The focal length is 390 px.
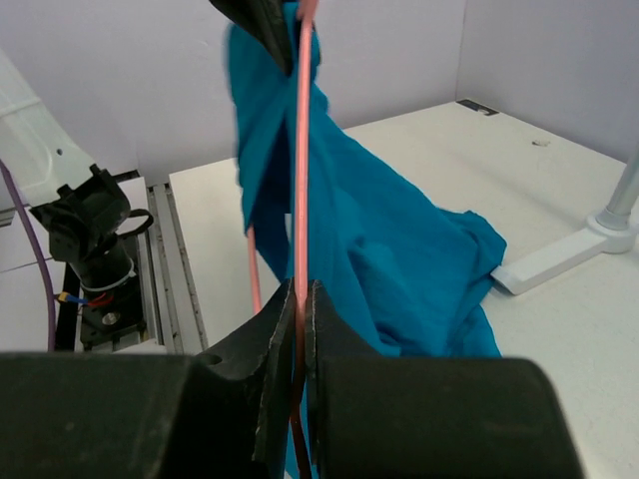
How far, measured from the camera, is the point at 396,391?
1.34 inches

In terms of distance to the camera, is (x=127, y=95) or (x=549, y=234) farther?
(x=127, y=95)

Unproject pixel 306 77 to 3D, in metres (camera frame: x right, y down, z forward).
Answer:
(-0.005, -0.064, 0.149)

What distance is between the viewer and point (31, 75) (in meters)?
0.61

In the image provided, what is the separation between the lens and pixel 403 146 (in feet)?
2.50

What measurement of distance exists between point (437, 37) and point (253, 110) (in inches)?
31.97

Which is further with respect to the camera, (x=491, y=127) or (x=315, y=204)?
(x=491, y=127)

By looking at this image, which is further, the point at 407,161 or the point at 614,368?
the point at 407,161

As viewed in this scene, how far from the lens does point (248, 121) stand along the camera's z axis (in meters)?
0.21

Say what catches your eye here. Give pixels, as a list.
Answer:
- hanger (302,180)

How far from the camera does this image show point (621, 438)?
31.0 centimetres

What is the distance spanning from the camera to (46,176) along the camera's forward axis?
0.38m

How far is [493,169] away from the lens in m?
0.66

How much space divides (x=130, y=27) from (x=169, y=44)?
2.45 inches

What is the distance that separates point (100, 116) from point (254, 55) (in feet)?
1.99

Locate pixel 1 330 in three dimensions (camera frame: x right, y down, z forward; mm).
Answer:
(-387, 104, 469)

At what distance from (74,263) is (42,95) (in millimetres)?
363

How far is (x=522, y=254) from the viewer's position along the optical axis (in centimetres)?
48.9
